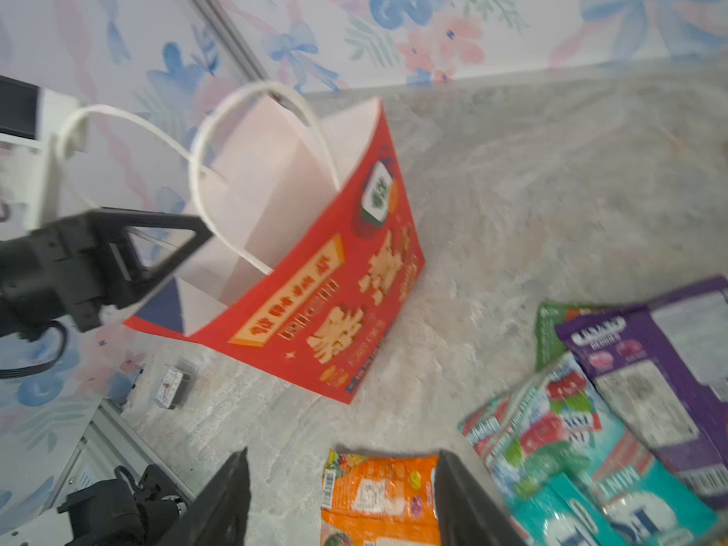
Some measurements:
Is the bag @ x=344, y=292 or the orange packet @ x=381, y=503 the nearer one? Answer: the bag
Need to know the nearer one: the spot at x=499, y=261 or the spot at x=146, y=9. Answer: the spot at x=499, y=261
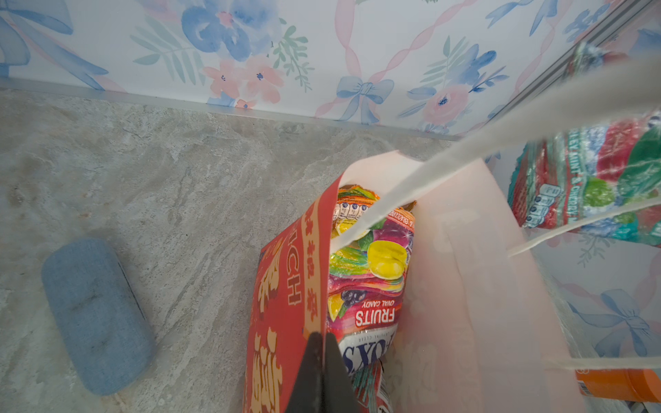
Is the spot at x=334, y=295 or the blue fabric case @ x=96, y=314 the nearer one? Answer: the spot at x=334, y=295
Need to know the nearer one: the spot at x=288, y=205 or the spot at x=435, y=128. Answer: the spot at x=288, y=205
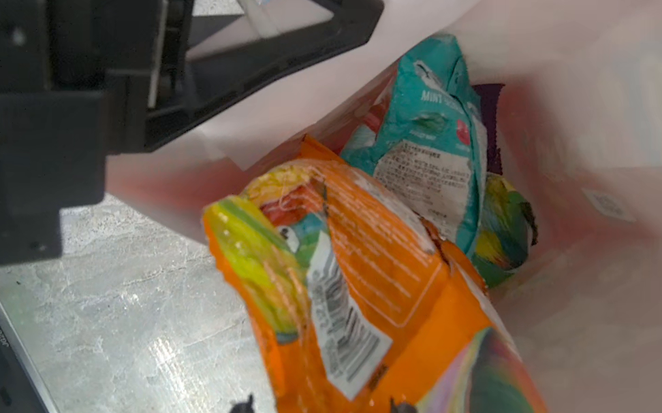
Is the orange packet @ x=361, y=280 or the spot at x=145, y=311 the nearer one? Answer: the orange packet @ x=361, y=280
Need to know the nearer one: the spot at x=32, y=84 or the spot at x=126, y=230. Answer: the spot at x=32, y=84
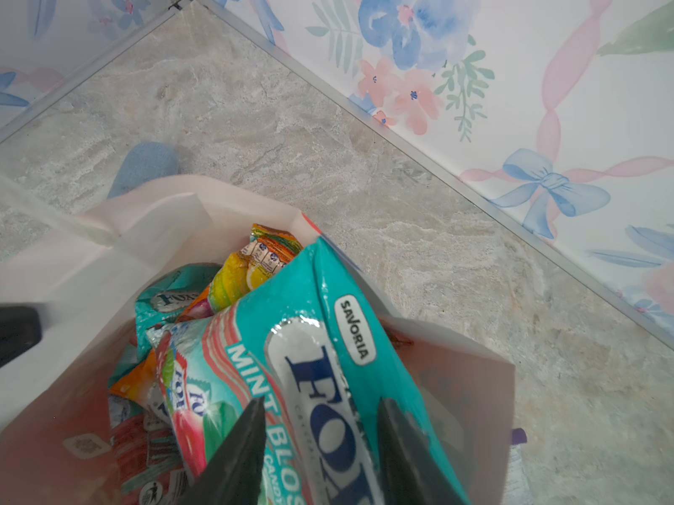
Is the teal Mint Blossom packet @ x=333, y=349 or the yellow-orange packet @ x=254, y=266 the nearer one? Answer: the teal Mint Blossom packet
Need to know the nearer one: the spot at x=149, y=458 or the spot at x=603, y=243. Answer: the spot at x=149, y=458
